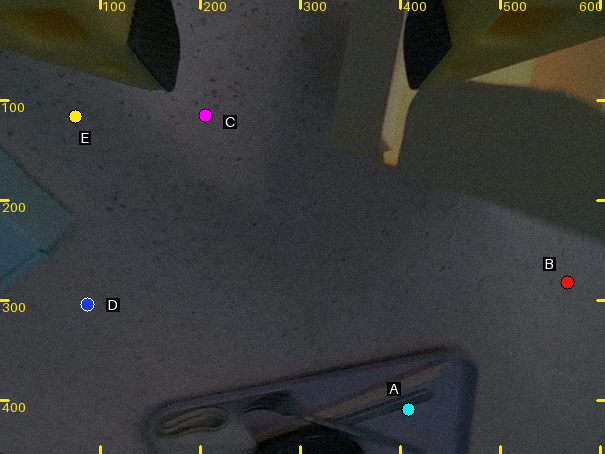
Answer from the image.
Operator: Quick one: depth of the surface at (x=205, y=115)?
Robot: 27.2cm
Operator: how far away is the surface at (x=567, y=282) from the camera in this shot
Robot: 38.4cm
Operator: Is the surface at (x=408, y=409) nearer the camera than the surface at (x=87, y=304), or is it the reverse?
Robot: The surface at (x=87, y=304)
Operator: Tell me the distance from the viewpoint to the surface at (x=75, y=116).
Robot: 26.1cm
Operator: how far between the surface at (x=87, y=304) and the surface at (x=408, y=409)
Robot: 31.0cm
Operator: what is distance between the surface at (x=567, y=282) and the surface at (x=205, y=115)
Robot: 33.6cm
